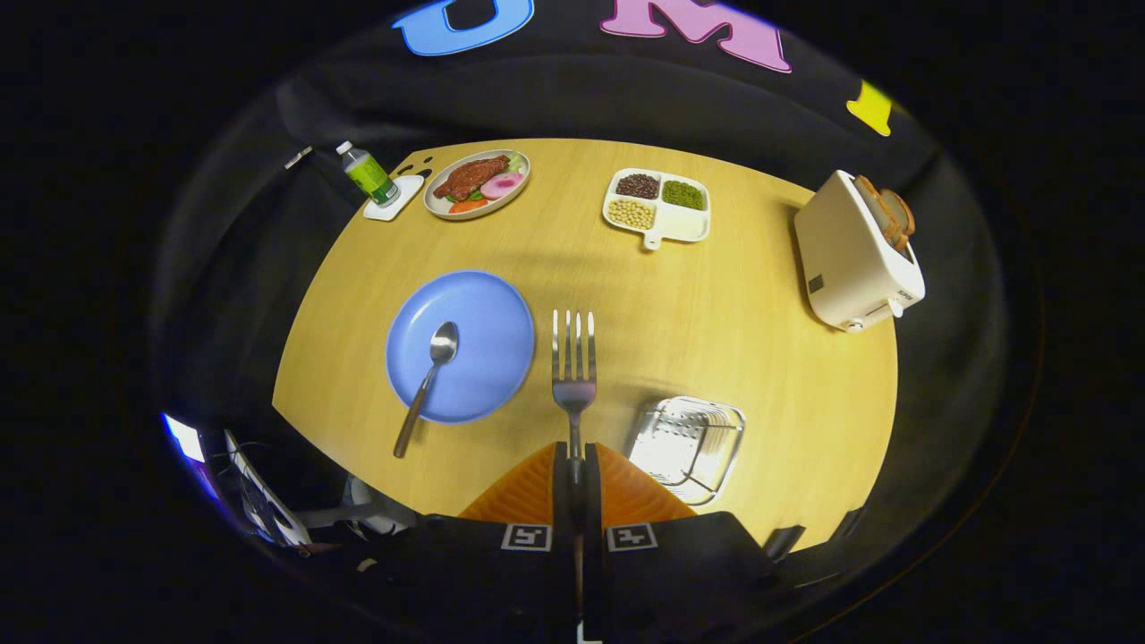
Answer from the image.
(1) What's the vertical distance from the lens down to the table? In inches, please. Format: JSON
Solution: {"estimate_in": 13}
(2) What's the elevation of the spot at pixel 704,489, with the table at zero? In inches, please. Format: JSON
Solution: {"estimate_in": 0}
